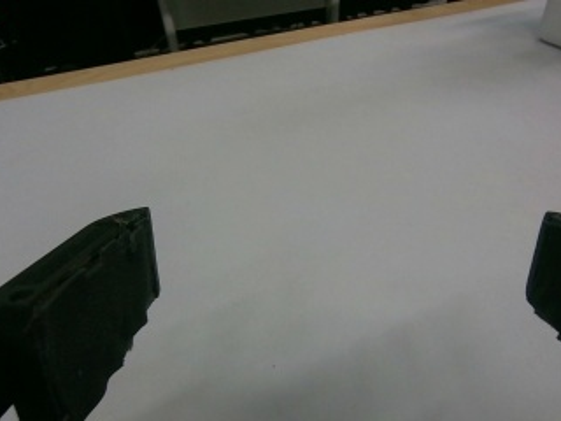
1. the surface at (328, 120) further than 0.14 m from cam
Yes.
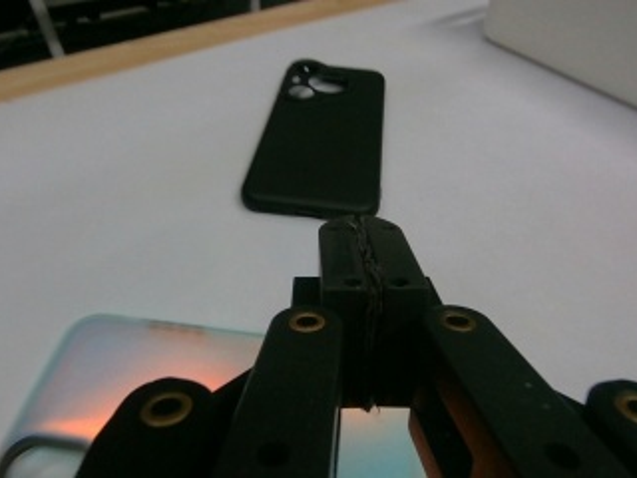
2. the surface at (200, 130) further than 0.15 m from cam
Yes.
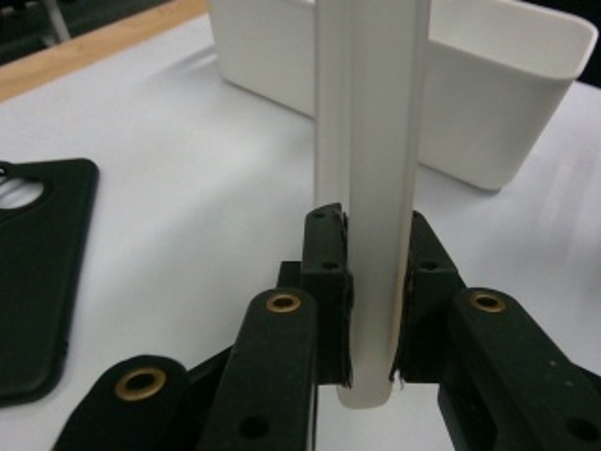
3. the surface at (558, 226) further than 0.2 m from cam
Yes.
